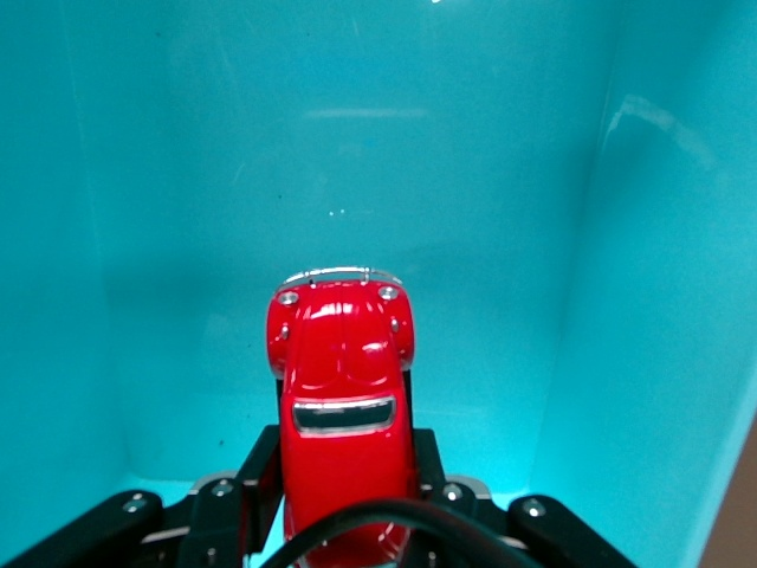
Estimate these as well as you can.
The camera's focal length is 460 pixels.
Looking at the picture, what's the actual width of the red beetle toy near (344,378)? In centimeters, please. Approximately 3.7 centimeters.
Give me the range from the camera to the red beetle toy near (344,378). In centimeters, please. Approximately 12.6 centimeters.
